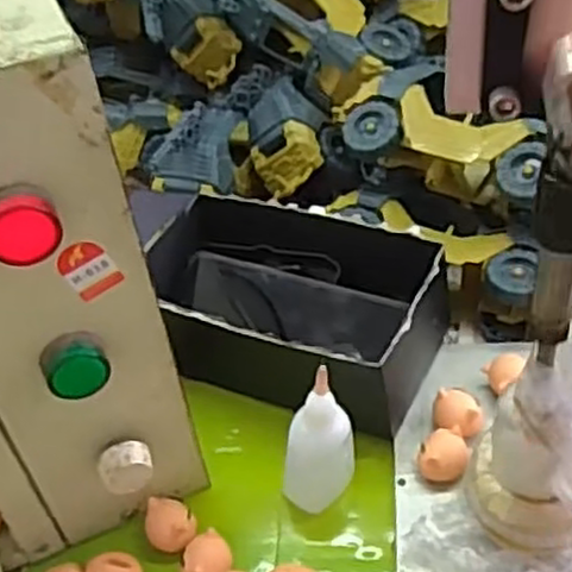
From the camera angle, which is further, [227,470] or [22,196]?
[227,470]

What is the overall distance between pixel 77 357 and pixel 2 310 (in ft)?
0.12

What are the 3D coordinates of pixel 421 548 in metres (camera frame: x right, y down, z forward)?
(0.070, 0.135, 0.431)

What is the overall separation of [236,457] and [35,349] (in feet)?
0.55

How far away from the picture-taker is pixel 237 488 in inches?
19.52

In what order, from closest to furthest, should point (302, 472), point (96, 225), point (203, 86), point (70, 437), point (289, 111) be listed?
point (96, 225)
point (70, 437)
point (302, 472)
point (289, 111)
point (203, 86)

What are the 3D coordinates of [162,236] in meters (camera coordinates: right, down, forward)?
(-0.081, -0.033, 0.560)

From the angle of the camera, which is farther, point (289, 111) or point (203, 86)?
point (203, 86)

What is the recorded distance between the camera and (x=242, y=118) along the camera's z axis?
0.63 meters

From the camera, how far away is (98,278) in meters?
0.36

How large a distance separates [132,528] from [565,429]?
25.3cm

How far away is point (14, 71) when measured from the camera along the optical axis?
293 millimetres

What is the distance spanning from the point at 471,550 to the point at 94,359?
0.702 ft

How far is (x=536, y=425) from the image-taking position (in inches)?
14.01

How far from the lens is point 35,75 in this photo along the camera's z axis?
0.971ft

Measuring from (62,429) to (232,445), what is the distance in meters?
0.13

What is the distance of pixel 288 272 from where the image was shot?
0.56m

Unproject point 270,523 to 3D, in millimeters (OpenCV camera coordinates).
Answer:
(-9, 137, 487)

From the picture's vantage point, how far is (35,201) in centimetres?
32.1

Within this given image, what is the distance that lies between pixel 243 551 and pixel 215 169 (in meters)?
0.26

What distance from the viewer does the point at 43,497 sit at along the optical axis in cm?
43.9

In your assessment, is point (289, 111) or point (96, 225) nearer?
point (96, 225)

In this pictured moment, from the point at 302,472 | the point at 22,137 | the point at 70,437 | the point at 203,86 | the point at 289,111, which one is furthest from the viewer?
the point at 203,86
